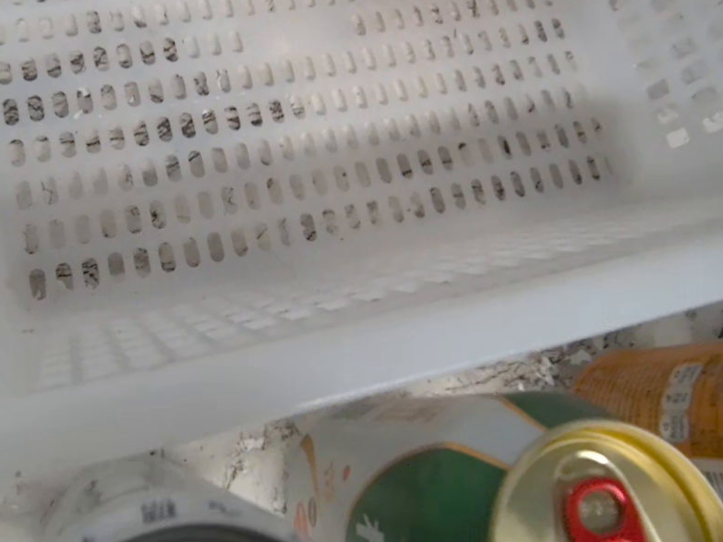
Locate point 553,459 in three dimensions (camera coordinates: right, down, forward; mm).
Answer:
(35, 35, 143)

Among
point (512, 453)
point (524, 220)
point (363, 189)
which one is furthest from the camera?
point (524, 220)

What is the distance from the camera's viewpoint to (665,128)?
293mm

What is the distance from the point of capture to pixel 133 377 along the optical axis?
11.6cm

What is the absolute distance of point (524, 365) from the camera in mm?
280

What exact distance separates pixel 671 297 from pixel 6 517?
0.648 ft

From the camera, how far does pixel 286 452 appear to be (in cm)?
23.2

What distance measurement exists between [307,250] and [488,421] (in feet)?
0.35

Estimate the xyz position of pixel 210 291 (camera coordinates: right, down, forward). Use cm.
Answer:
(-5.4, 0.7, 22.0)

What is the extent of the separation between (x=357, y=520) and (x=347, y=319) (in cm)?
5.4

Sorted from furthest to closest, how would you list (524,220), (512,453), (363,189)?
(524,220) > (363,189) > (512,453)

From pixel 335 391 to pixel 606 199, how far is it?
0.666 feet

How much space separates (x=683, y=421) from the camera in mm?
229

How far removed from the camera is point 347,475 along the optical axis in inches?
7.14

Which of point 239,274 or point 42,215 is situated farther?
point 239,274

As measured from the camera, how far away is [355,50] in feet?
0.88

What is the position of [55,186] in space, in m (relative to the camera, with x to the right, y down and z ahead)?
(-0.110, -0.028, 0.205)

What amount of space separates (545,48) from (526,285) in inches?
7.17

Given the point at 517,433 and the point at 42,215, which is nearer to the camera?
the point at 517,433

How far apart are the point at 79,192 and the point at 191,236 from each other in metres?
0.04

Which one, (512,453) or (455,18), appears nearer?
(512,453)

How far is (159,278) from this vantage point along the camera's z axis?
21.5cm

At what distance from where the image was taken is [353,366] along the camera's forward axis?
135 mm
